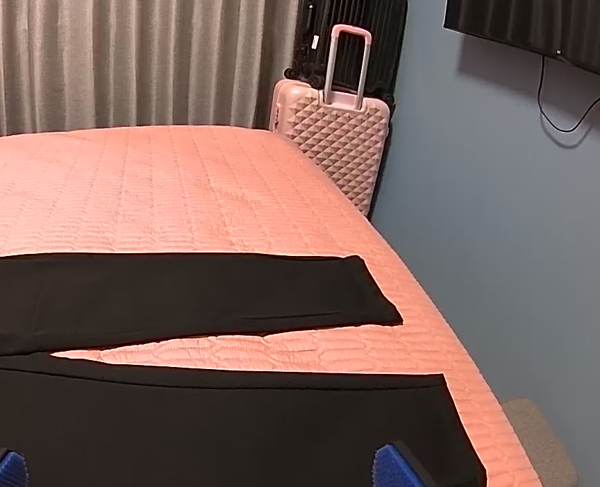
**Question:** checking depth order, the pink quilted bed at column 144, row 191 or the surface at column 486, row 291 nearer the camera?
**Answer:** pink quilted bed at column 144, row 191

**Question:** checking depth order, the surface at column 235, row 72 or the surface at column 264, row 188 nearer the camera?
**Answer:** surface at column 264, row 188

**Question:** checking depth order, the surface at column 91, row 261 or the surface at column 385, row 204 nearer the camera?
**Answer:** surface at column 91, row 261

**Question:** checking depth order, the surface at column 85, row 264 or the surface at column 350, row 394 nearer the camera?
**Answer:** surface at column 350, row 394

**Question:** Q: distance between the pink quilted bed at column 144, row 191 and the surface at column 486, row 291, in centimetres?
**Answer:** 104.5

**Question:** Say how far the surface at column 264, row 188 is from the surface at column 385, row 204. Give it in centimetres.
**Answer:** 93.2

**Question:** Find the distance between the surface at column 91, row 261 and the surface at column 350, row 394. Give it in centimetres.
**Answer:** 41.9

